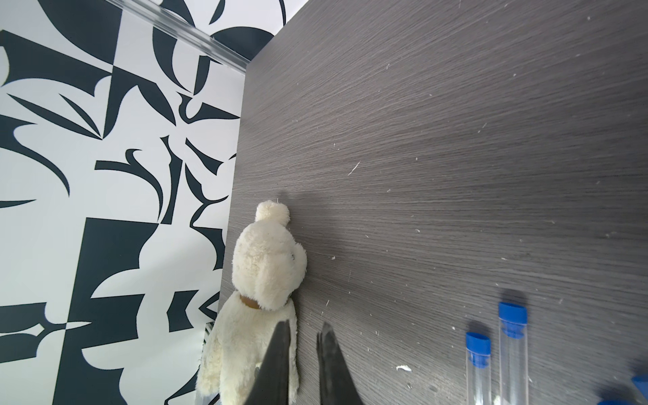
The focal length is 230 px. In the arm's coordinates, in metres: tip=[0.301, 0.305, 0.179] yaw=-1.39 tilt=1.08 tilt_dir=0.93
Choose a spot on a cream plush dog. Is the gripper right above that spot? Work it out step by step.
Cream plush dog: pixel (268, 262)
Spot straight below the gripper: (313, 333)
Error right in the image: about -0.180 m
Error up in the image: about 0.028 m
Image right, in the arm's axes = (cos(yaw), sin(yaw)) = (cos(-1.39), sin(-1.39)) = (0.180, -0.984)
Image up, in the arm's axes = (-sin(yaw), cos(yaw)) = (0.984, 0.180)
Move = error right * image right + error up * image up = -0.180 * (0.180, -0.984) + 0.028 * (0.984, 0.180) = (-0.005, 0.182) m
New position = tip + move = (0.301, 0.305) + (-0.005, 0.182) = (0.296, 0.487) m
Length of the move = sqrt((-0.005)^2 + 0.182^2) = 0.182 m
Lined up (within 0.02 m)? 0.182 >= 0.02, so no
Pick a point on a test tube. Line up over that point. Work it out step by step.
Test tube: pixel (514, 363)
Spot straight below the gripper: (313, 333)
Error right in the image: about 0.026 m
Error up in the image: about -0.038 m
Image right, in the arm's axes = (cos(yaw), sin(yaw)) = (cos(-1.39), sin(-1.39)) = (0.180, -0.984)
Image up, in the arm's axes = (-sin(yaw), cos(yaw)) = (0.984, 0.180)
Move = error right * image right + error up * image up = 0.026 * (0.180, -0.984) + (-0.038) * (0.984, 0.180) = (-0.033, -0.032) m
New position = tip + move = (0.301, 0.305) + (-0.033, -0.032) = (0.268, 0.273) m
Length of the move = sqrt((-0.033)^2 + (-0.032)^2) = 0.046 m
Lined up already (within 0.02 m)? 0.046 >= 0.02, so no
